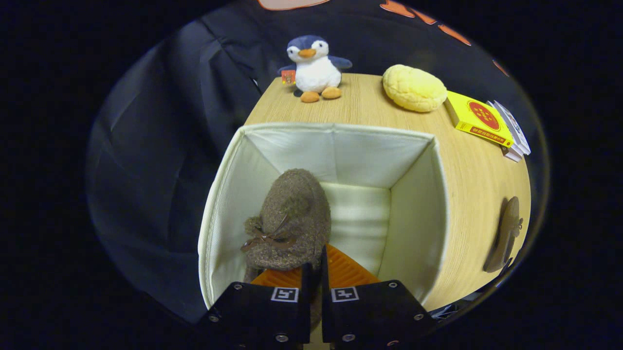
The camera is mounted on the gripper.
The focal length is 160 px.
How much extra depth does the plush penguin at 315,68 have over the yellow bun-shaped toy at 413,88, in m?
0.054 metres

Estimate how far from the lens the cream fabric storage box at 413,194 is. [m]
0.156 metres

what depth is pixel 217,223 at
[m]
0.123 metres

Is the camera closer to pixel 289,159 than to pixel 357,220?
Yes

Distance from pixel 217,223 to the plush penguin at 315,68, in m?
0.418 metres

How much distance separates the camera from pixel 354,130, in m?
0.129 metres

